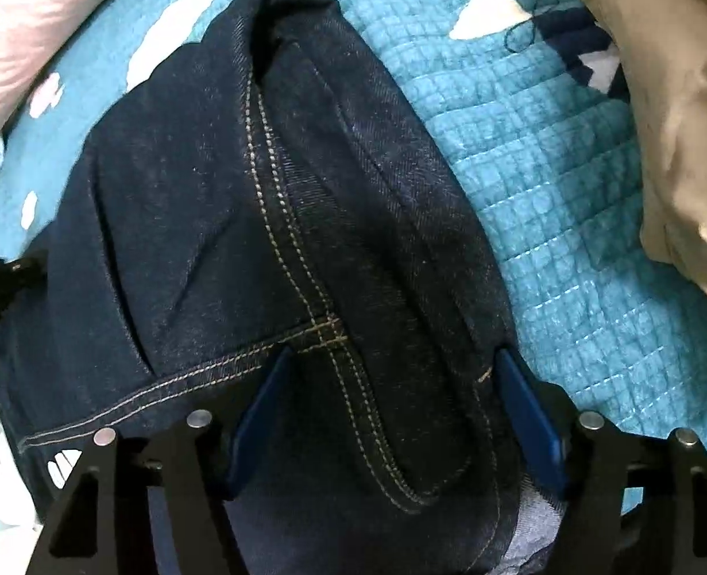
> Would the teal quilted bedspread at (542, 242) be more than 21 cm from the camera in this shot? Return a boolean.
false
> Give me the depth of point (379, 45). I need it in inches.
4.9
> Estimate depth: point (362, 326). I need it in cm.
11.8
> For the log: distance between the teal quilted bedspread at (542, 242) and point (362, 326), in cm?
6.9
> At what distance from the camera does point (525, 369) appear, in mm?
92
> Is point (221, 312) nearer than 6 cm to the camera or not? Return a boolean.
false
